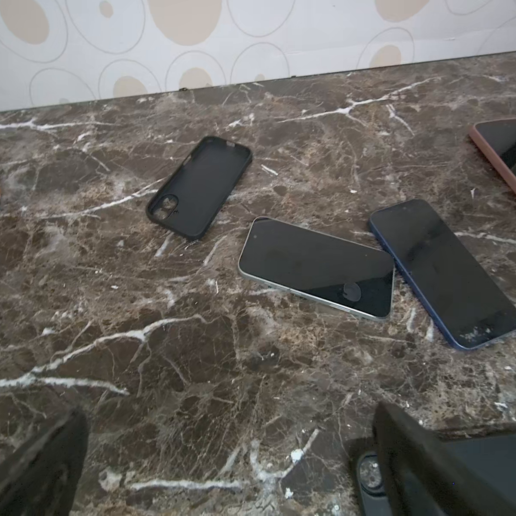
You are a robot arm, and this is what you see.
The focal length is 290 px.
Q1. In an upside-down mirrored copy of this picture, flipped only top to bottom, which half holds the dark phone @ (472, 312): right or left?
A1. Right

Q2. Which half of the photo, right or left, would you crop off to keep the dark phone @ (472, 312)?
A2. Left

